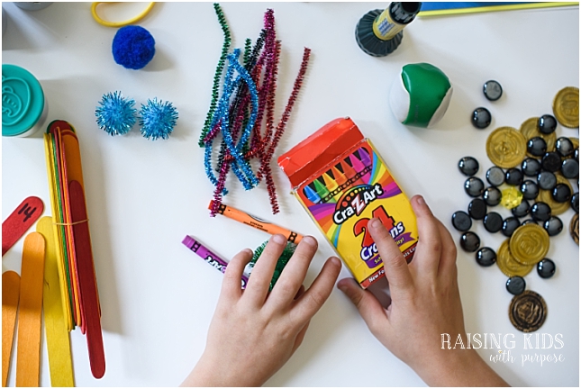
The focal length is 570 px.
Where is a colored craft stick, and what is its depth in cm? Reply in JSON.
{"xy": [87, 279], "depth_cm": 43.8}
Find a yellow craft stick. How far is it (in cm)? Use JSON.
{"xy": [57, 232], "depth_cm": 43.6}
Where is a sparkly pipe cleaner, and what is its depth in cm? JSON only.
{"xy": [247, 112], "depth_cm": 45.8}
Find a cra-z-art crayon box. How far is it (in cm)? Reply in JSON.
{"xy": [350, 195], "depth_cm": 44.6}
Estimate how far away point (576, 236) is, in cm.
49.8
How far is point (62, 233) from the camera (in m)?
0.435
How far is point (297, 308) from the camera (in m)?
0.431
